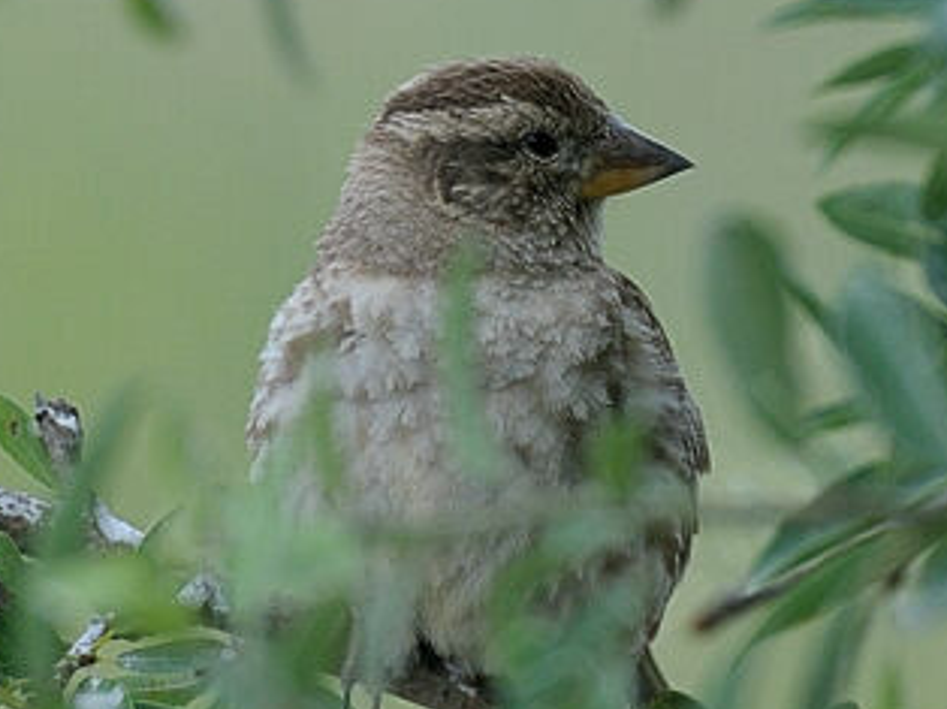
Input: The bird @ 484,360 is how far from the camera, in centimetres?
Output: 65.3
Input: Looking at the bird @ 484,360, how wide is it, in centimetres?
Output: 6.1
